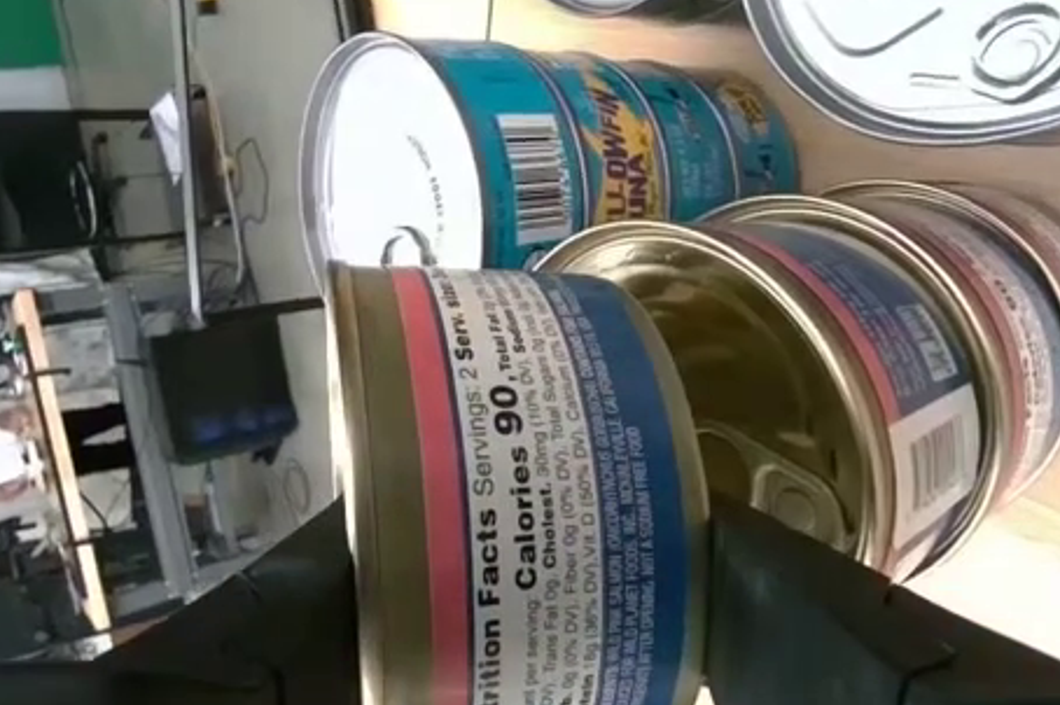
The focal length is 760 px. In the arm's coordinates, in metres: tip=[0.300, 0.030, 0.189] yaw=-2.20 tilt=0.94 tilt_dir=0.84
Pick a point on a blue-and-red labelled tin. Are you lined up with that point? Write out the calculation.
Blue-and-red labelled tin: at (517, 531)
Spot straight below the gripper: (979, 372)
Error right in the picture ~ 0.019 m (measured parallel to the ground, though from here the point appears left of the landing spot)
Error up in the picture ~ 0.011 m (measured parallel to the ground, though from here the point appears below the landing spot)
Picture right, in the arm's axes = (cos(yaw), sin(yaw)) = (cos(-2.20), sin(-2.20)) = (-0.589, -0.808)
Picture up, in the arm's axes = (-sin(yaw), cos(yaw)) = (0.808, -0.589)
Move = error right * picture right + error up * picture up = 0.019 * (-0.589, -0.808) + 0.011 * (0.808, -0.589) = (-0.002, -0.022) m
Target = tip + move = (0.300, 0.030) + (-0.002, -0.022) = (0.298, 0.008) m
Distance to move = sqrt((-0.002)**2 + (-0.022)**2) = 0.022 m
Lined up (within 0.02 m)? 0.022 >= 0.02, so no
